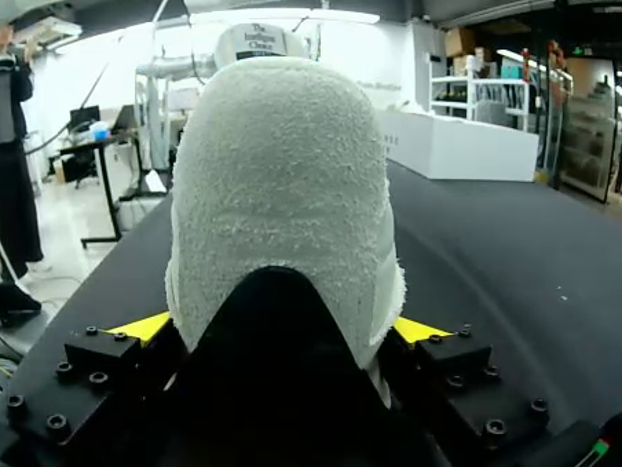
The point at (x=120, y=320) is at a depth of 5 inches.
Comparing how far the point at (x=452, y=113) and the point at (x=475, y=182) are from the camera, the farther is the point at (x=452, y=113).
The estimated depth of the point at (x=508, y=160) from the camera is 18 inches.
